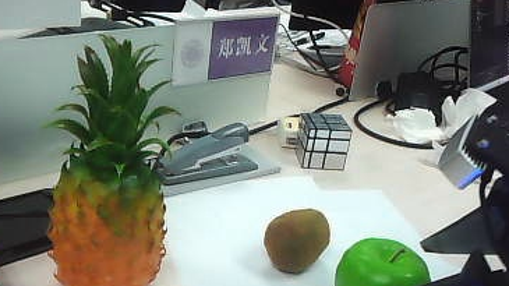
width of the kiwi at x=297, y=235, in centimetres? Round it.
Around 7 centimetres across.
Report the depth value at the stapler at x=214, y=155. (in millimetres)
Close to 778 millimetres.
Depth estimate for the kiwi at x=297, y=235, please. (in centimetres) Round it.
The kiwi at x=297, y=235 sits about 60 centimetres away.
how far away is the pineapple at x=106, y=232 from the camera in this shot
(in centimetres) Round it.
It's about 50 centimetres away.
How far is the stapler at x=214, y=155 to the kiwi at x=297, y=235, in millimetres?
Somewhere around 213 millimetres.
